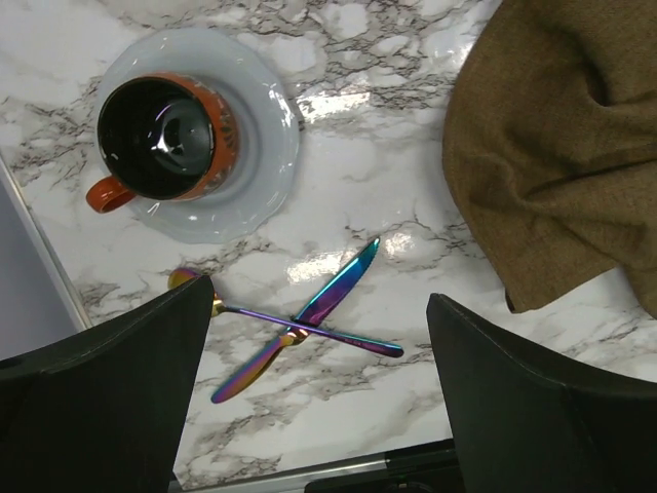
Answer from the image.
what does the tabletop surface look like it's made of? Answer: White marble, or a marble-look finish
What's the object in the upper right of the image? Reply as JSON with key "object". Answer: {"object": "brown cloth"}
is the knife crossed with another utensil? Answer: Yes, it is
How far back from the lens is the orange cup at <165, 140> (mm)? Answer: 283
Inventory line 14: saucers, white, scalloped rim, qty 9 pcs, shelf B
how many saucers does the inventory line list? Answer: The inventory line lists 9 pcs of saucers.
